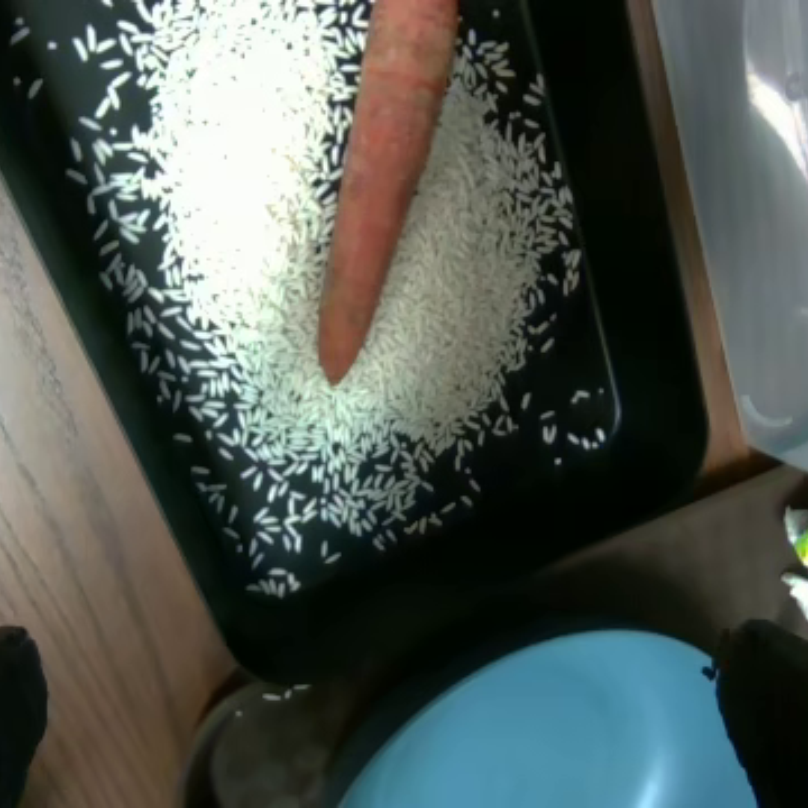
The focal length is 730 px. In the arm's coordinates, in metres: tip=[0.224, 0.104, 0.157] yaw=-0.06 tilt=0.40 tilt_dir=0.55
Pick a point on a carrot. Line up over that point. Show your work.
Carrot: at (407, 59)
Going straight down, the gripper lands at: (215, 396)
Error right in the picture ≈ 0.056 m
Error up in the picture ≈ 0.105 m
Picture right, in the arm's axes = (cos(yaw), sin(yaw)) = (cos(-0.06), sin(-0.06)) = (0.998, -0.060)
Picture up, in the arm's axes = (-sin(yaw), cos(yaw)) = (0.060, 0.998)
Move = error right · picture right + error up · picture up = 0.056 · (0.998, -0.060) + 0.105 · (0.060, 0.998) = (0.062, 0.101) m
Target = tip + move = (0.224, 0.104) + (0.062, 0.101) = (0.286, 0.205) m
Length of the move = √(0.062² + 0.101²) = 0.119 m
Already lined up (within 0.02 m)? 0.119 ≥ 0.02, so no
